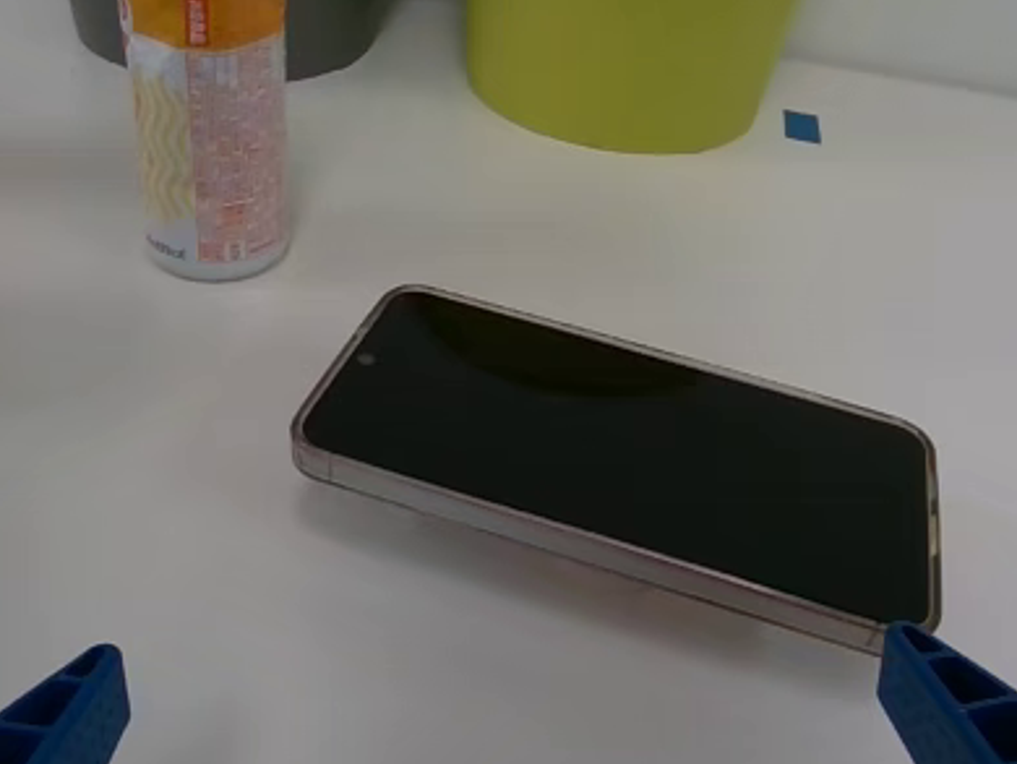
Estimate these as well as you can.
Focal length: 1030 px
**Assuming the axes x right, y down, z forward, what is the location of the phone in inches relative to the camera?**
2.6, 1.3, 10.1

